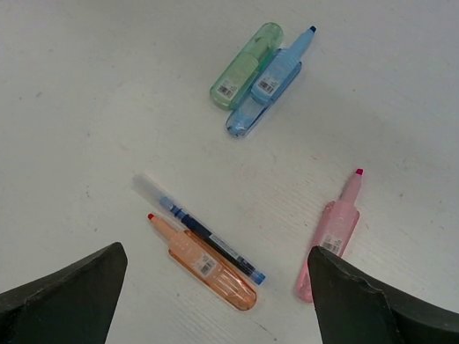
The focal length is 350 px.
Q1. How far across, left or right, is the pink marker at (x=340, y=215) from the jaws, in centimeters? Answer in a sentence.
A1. The left/right gap between the gripper fingers and the pink marker at (x=340, y=215) measures 9.4 centimeters right.

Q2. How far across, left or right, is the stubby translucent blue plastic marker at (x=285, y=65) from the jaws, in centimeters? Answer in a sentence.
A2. The left/right gap between the gripper fingers and the stubby translucent blue plastic marker at (x=285, y=65) measures 5.2 centimeters right.

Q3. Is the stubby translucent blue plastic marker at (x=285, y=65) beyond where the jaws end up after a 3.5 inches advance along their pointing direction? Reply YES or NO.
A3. YES.

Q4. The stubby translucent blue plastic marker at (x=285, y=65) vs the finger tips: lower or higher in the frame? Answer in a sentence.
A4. In the frame, the stubby translucent blue plastic marker at (x=285, y=65) appears higher than the finger tips.

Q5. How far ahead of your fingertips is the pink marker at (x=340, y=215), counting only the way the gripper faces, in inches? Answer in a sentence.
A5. For the fingertips to be even with the pink marker at (x=340, y=215), the arm must advance 3.7 inches.

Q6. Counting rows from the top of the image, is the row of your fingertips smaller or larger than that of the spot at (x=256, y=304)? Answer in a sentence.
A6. The row number is smaller for the fingertips.

